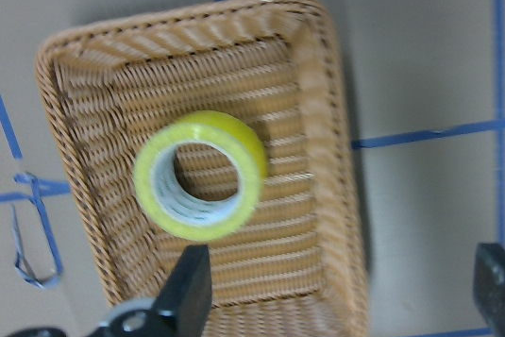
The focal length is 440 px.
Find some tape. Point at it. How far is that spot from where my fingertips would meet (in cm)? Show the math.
Where the fingertips would meet: at (341, 254), depth ≈ 15.9 cm
Tape: at (190, 217), depth ≈ 40.7 cm
Ahead = object depth − fingertip depth = 40.7 − 15.9 = 24.8 cm
Right of the fingertips ≈ -12.2 cm
Down from the fingertips ≈ 2.6 cm
Straight-line distance = √(ahead² + right² + down²) = √(24.8² + (-12.2)² + 2.6²) = 27.8 cm
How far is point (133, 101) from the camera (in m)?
0.42
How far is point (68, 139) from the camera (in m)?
0.38
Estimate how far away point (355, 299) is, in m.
0.42
